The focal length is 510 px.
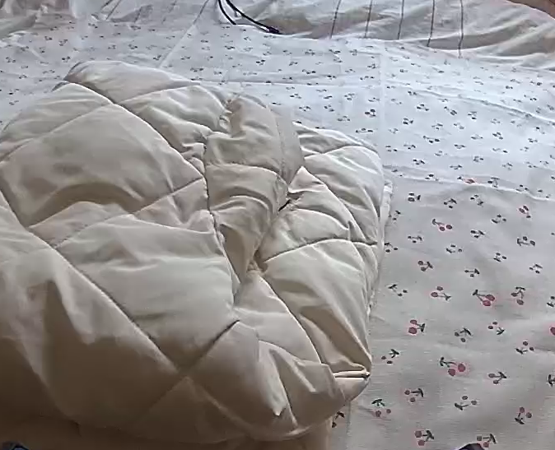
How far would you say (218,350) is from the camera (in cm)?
19.1

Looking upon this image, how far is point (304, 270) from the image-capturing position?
0.887 feet

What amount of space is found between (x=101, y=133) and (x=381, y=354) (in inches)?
8.74

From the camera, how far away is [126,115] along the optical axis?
0.955 feet

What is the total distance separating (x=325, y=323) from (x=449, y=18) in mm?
691

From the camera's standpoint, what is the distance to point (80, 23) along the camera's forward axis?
29.38 inches

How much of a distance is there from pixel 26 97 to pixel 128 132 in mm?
392

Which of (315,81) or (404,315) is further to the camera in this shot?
(315,81)

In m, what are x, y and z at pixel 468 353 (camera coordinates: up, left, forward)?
(-0.083, -0.131, 0.318)

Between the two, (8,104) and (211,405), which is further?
(8,104)

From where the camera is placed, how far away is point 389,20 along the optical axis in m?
0.75

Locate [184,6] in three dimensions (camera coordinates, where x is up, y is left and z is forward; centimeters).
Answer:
(36.6, 14.4, 77.5)

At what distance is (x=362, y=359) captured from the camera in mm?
246

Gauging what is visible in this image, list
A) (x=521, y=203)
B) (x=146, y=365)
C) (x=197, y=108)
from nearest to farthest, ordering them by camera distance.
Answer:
(x=146, y=365) < (x=197, y=108) < (x=521, y=203)

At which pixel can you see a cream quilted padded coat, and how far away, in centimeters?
(142, 280), 21.1 centimeters

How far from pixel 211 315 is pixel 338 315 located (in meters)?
0.08

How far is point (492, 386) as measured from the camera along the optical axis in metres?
0.30

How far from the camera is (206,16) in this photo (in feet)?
2.49
